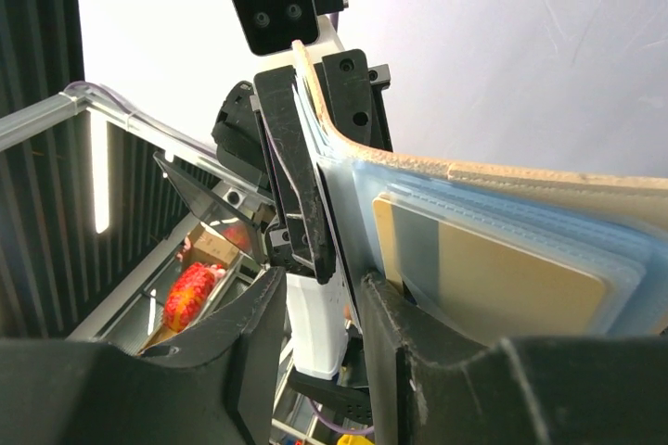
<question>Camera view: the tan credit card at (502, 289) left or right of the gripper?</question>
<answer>right</answer>
